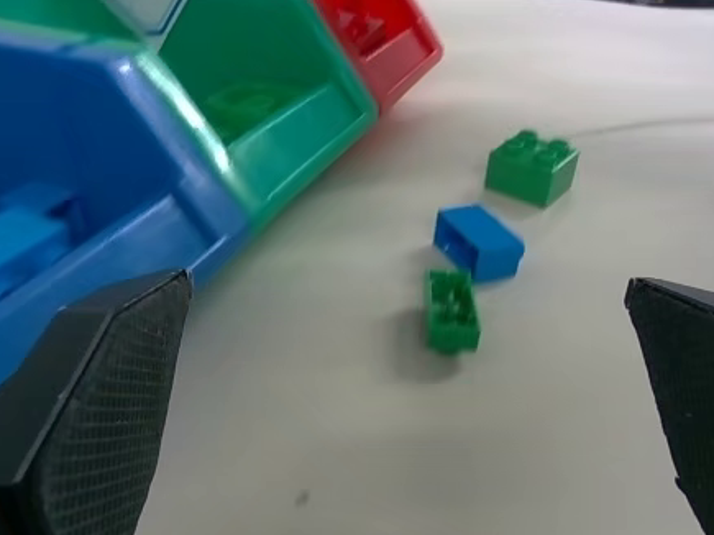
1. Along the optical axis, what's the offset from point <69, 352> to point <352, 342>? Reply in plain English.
Approximately 14.3 cm.
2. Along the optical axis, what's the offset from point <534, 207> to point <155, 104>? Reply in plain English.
Approximately -10.0 cm.
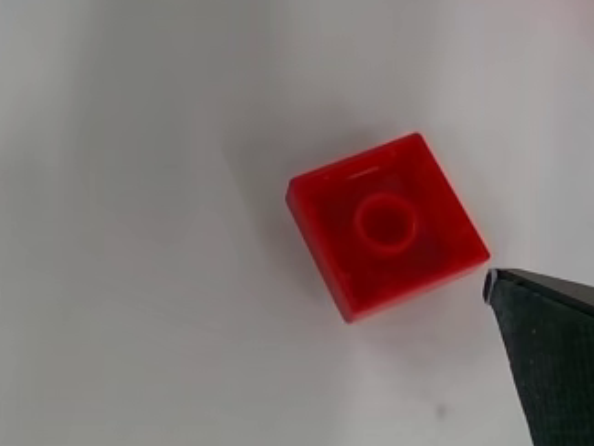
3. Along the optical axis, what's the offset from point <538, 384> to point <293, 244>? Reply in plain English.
Approximately 7.4 cm.
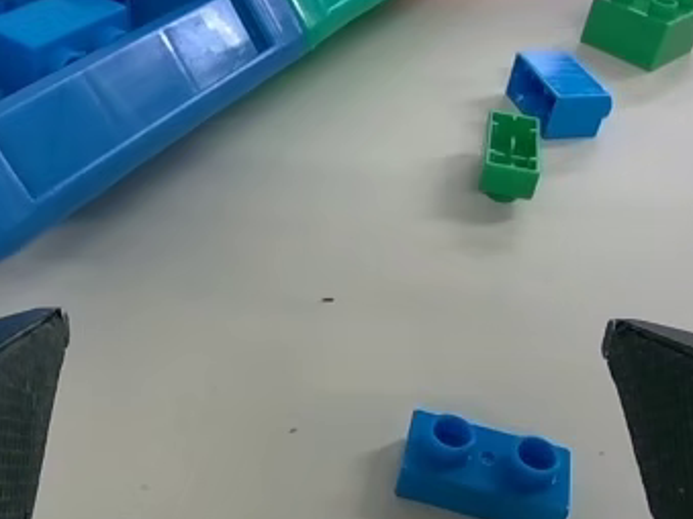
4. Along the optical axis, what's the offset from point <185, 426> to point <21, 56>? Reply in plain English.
Approximately 2.7 cm.
